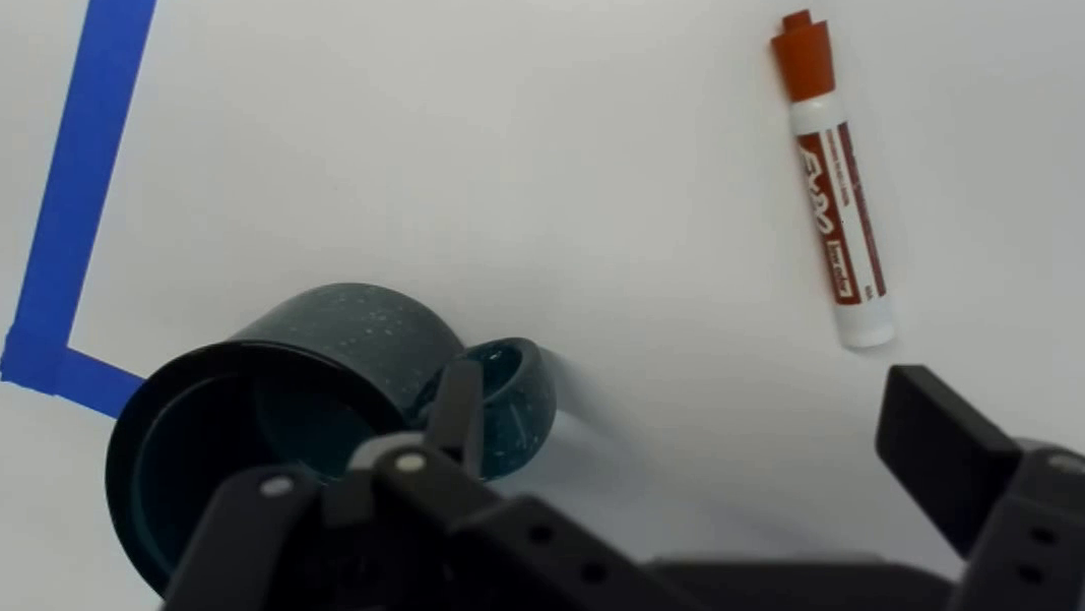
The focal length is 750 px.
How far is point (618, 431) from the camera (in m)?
0.31
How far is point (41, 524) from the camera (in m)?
0.35
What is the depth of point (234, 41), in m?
0.28
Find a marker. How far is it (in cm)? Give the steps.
Pixel: (801, 46)
Endpoints: (794, 13), (870, 345)
Apparent size = sqrt((870 - 794)^2 + (345 - 13)^2) = 341 px
Physical size: about 12.6 cm
Depth = focal length * physical size / apparent size = 750 * 12.6 / 341 = 27.7 cm
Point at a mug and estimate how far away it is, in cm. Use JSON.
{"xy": [317, 381], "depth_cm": 21.2}
